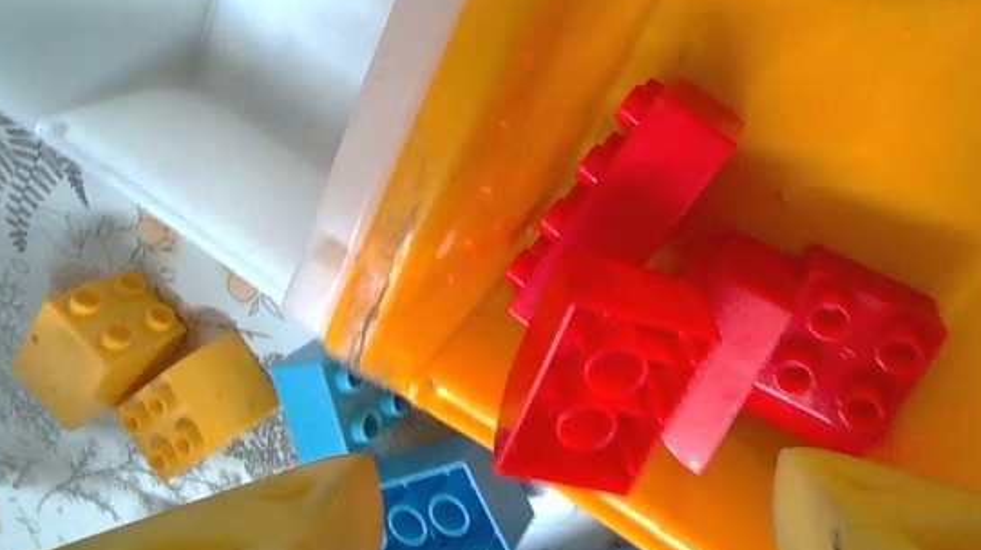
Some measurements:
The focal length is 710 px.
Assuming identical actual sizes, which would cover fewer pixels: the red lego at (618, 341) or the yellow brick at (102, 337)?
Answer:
the yellow brick
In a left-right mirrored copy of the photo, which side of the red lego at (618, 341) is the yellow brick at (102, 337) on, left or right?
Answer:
right
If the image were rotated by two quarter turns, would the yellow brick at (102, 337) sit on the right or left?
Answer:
right
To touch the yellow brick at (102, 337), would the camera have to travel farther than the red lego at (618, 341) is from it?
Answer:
yes
